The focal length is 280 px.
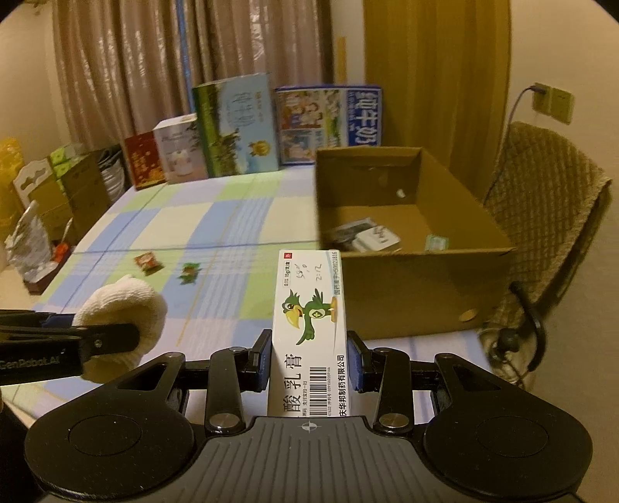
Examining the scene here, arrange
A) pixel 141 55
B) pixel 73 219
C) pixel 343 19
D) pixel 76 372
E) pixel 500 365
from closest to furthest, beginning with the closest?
1. pixel 76 372
2. pixel 500 365
3. pixel 343 19
4. pixel 73 219
5. pixel 141 55

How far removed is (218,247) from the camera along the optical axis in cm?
51.5

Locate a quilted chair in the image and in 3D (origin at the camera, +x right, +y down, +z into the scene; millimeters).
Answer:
(549, 209), at (617, -149, 540)

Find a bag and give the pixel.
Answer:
(29, 242)

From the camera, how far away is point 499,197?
2.504 ft

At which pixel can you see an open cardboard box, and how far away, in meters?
(410, 240), 0.494 meters

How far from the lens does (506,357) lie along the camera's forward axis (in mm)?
415

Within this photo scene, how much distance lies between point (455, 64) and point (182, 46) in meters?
1.388

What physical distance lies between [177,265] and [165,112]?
146.9 cm

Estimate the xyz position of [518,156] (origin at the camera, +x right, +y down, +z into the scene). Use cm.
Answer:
(62.1, -32.9, 64.6)

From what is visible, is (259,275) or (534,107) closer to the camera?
(259,275)

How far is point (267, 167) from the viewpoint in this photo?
757 mm

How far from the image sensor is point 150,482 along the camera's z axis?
3.4cm

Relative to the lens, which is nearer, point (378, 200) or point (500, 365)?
point (500, 365)

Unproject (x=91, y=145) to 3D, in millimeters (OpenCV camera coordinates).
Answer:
(-1541, -868, 1499)

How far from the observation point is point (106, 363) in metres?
0.154

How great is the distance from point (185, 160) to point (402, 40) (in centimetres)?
71.2

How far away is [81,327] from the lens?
131 mm

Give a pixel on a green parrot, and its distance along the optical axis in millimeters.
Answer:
(310, 329), 135 millimeters

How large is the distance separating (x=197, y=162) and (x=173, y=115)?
1.038m

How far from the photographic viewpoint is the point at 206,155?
720 mm
